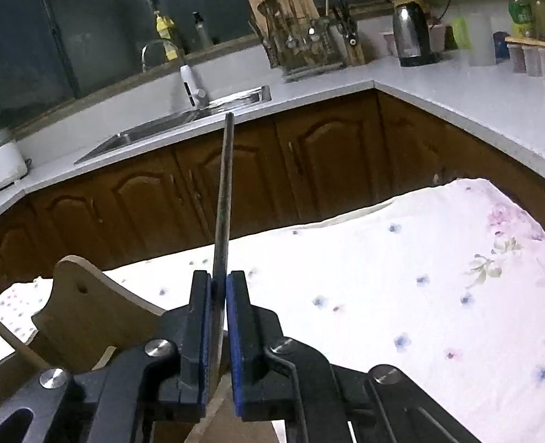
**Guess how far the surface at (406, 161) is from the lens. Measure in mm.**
989 mm

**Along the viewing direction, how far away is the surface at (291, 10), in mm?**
1249 mm

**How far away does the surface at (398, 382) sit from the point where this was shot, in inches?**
2.8 in

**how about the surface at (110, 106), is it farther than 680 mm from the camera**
yes

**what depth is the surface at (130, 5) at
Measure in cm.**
143.8 cm

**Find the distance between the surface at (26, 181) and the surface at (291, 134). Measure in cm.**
122.0 cm

